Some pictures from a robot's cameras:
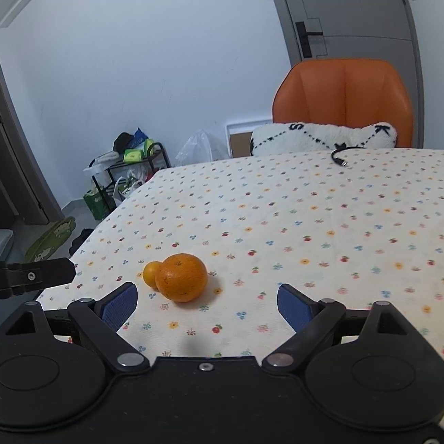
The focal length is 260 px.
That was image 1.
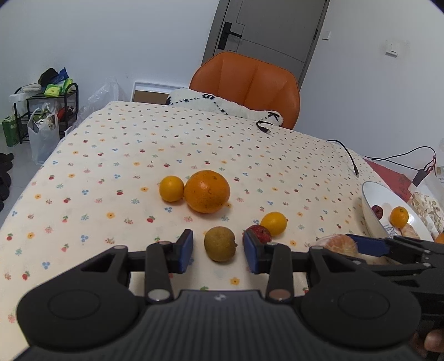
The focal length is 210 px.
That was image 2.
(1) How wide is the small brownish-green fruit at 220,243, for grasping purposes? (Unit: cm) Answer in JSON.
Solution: {"value_cm": 2.6}
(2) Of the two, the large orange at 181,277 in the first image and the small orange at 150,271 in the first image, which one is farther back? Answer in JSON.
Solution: {"value": "small orange"}
